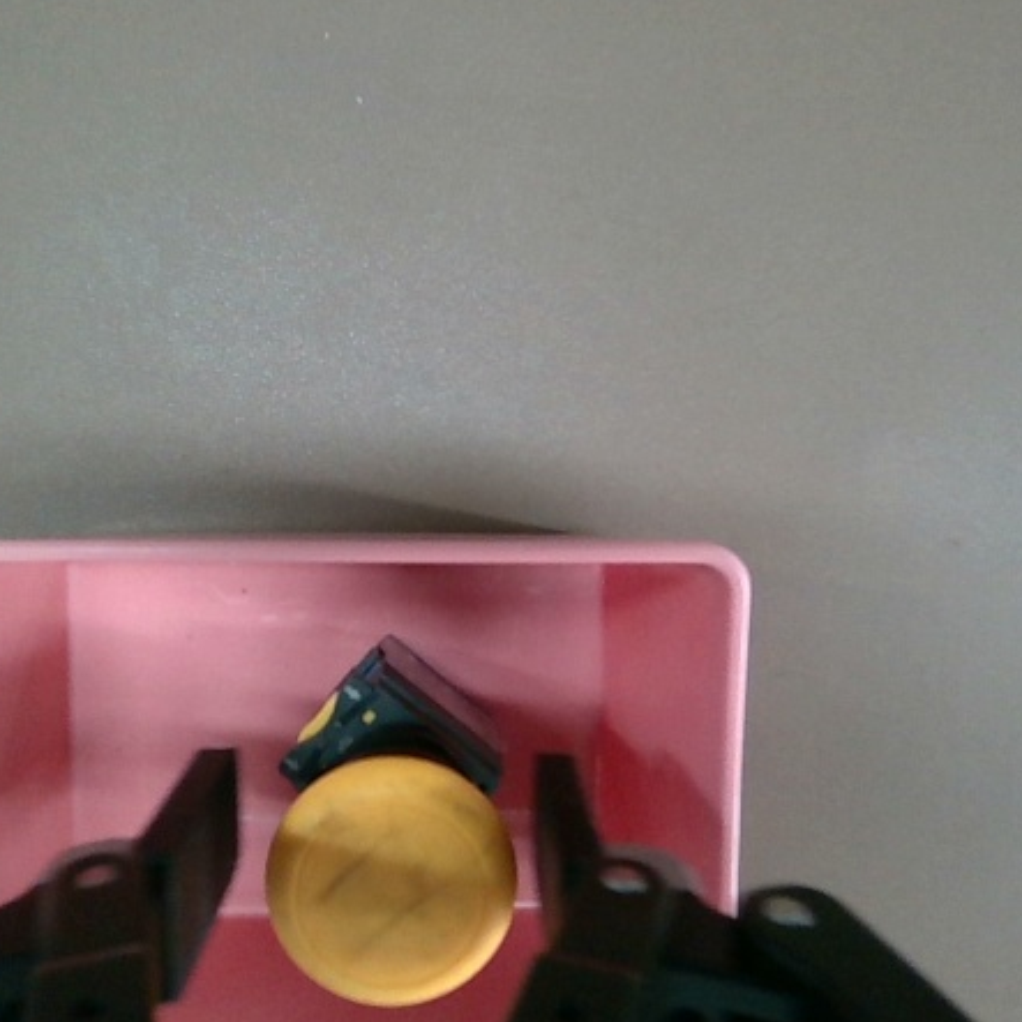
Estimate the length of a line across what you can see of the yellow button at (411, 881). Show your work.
Real span ≈ 3.7 cm
Edge pixels: (268, 881), (515, 881)
Span in the image = 515 - 268 = 247 px
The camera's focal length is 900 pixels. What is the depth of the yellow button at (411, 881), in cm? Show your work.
Distance from the camera = focal length * real span / span in the image = 900 * 3.7 / 247 = 13.5 cm
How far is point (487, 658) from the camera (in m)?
0.212
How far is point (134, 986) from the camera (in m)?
0.086
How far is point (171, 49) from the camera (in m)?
0.202
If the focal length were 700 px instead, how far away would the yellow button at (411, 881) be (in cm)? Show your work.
Distance from the camera = focal length * real span / span in the image = 700 * 3.7 / 247 = 10.5 cm
